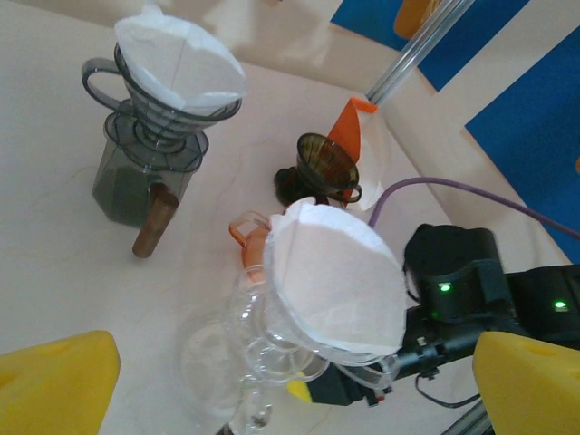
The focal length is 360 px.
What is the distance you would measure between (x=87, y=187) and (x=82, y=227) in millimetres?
51

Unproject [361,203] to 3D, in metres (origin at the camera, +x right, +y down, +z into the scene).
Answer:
(0.116, -0.022, 0.586)

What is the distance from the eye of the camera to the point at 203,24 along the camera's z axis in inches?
24.81

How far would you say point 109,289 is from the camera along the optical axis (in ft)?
1.090

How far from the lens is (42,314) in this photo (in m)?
0.293

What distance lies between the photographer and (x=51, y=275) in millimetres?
314

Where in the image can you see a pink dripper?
[246, 231]

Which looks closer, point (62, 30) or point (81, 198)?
point (81, 198)

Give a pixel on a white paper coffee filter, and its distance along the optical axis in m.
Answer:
[340,272], 0.234 m

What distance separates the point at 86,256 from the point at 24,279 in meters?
0.052

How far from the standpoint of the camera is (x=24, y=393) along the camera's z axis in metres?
0.064

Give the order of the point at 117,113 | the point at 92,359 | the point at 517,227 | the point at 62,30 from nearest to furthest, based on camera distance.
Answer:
the point at 92,359, the point at 117,113, the point at 62,30, the point at 517,227

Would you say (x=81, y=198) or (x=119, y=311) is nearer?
(x=119, y=311)

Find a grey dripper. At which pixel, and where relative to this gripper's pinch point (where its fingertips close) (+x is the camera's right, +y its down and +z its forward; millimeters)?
(167, 119), offset (-99, -112, 187)

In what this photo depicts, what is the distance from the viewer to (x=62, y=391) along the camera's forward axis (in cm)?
7.3

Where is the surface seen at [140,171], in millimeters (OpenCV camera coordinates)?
(-136, -41, 323)

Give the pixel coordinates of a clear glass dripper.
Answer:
(272, 331)

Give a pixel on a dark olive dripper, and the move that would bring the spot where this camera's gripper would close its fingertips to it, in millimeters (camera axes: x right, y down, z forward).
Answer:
(328, 163), offset (57, -117, 456)

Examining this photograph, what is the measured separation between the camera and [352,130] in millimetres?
554

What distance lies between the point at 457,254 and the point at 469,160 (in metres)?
0.616

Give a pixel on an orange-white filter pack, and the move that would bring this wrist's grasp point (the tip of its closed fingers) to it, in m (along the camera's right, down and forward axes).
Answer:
[358,127], offset (0.102, -0.172, 0.451)

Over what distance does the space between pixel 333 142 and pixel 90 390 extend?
0.494 meters

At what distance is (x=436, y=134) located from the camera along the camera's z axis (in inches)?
33.87
